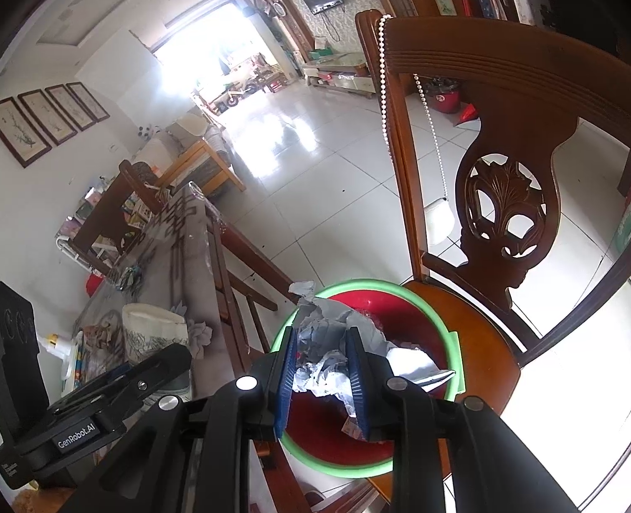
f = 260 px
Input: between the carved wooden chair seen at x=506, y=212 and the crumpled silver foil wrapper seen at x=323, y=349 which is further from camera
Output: The carved wooden chair
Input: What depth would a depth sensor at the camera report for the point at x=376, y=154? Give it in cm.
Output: 160.1 centimeters
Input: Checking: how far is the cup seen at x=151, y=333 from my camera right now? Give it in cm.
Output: 12.8 centimeters
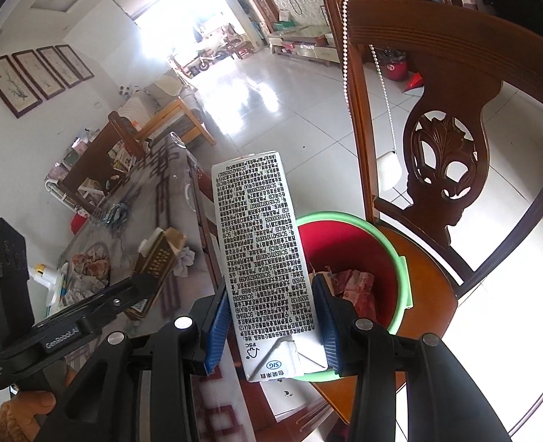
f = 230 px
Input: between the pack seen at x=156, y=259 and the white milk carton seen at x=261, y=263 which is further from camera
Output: The pack
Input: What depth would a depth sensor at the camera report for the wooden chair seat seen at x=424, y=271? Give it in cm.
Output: 46.0 centimeters
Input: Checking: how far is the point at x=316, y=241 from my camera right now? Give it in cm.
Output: 39.9 centimeters
